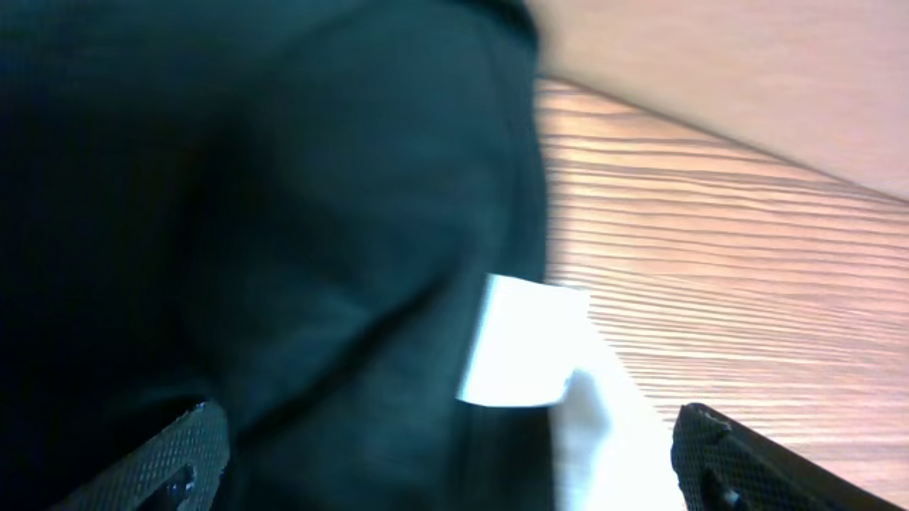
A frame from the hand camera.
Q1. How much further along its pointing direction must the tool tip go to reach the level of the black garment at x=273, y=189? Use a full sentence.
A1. Ignoring sideways offset, the black garment at x=273, y=189 is ahead of the fingertips along the gripper's axis by 8.7 centimetres.

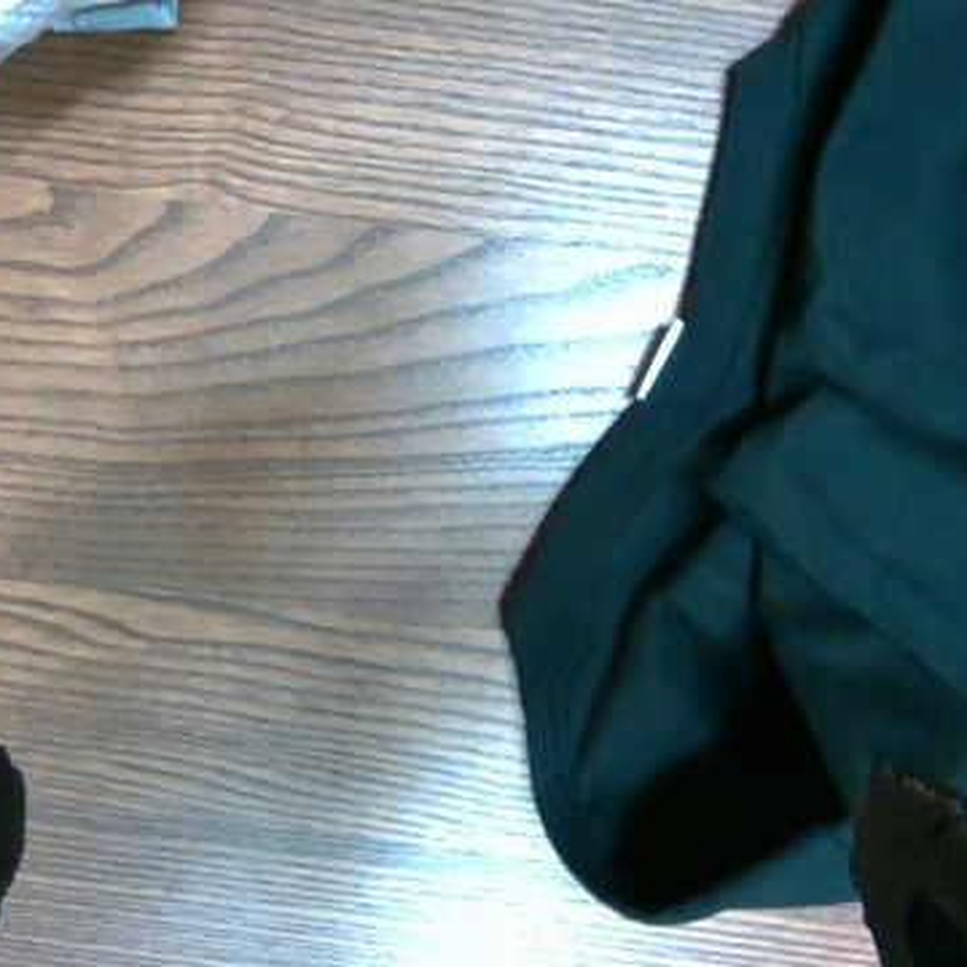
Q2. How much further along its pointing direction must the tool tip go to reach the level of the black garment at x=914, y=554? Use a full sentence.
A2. Ignoring sideways offset, the black garment at x=914, y=554 is ahead of the fingertips along the gripper's axis by 16.0 centimetres.

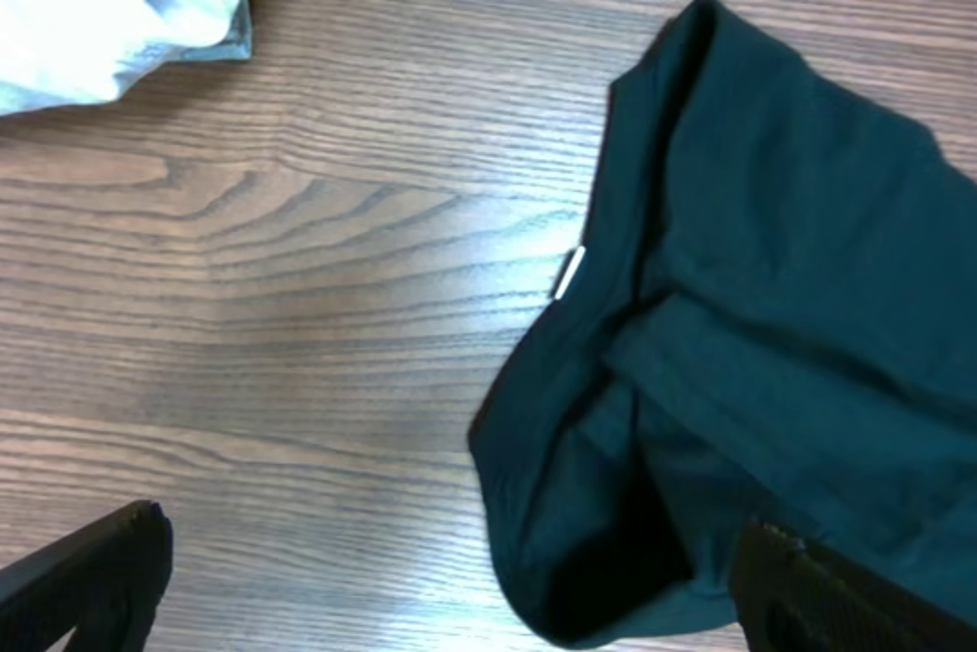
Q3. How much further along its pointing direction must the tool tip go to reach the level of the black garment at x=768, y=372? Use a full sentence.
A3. Ignoring sideways offset, the black garment at x=768, y=372 is ahead of the fingertips along the gripper's axis by 16.9 centimetres.

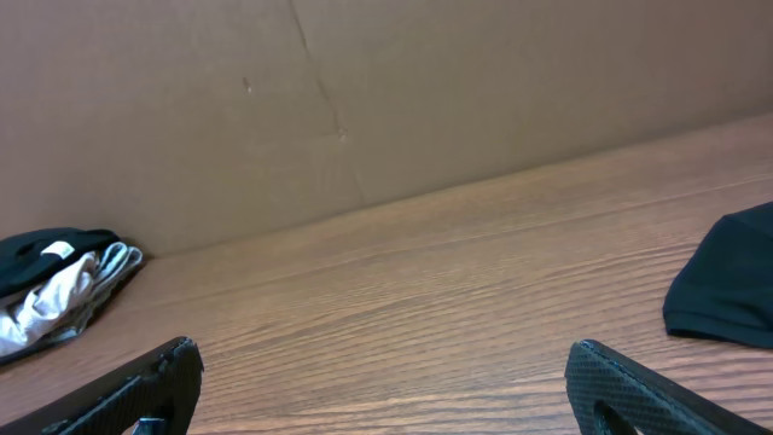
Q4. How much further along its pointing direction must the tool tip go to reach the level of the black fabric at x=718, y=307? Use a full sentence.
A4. Ignoring sideways offset, the black fabric at x=718, y=307 is ahead of the fingertips along the gripper's axis by 16.1 centimetres.

